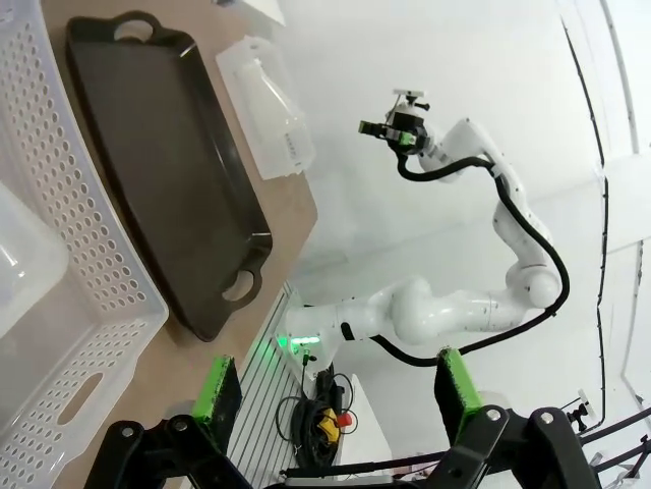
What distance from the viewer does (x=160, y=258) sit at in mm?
375

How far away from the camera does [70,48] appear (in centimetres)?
26.3

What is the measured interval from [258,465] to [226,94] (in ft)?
2.46

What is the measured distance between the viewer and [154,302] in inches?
10.39

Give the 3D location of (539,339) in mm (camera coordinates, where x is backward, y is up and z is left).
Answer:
(-1964, -558, -1319)

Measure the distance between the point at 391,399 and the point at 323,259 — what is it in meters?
1.01

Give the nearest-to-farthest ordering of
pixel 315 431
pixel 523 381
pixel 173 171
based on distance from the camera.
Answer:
pixel 173 171 < pixel 315 431 < pixel 523 381

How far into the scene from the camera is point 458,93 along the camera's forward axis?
4.901 ft

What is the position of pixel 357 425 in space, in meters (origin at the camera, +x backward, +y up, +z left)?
(-1.258, -0.651, -0.118)

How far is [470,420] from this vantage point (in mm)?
94

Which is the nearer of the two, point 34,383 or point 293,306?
point 34,383

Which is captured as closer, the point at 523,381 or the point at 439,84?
the point at 439,84

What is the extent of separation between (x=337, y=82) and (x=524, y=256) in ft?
3.77

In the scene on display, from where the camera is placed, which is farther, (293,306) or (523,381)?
(523,381)

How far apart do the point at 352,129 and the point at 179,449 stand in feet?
5.49

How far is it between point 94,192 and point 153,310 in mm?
102

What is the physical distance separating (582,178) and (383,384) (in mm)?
1623

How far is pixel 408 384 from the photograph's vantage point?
6.826 ft

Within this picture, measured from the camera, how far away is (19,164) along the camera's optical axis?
0.723 ft

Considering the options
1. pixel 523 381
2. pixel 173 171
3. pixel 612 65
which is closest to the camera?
pixel 173 171

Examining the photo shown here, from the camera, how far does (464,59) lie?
1.41m

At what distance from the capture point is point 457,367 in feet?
0.38

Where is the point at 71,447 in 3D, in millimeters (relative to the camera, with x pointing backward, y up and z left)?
(-151, -112, 143)
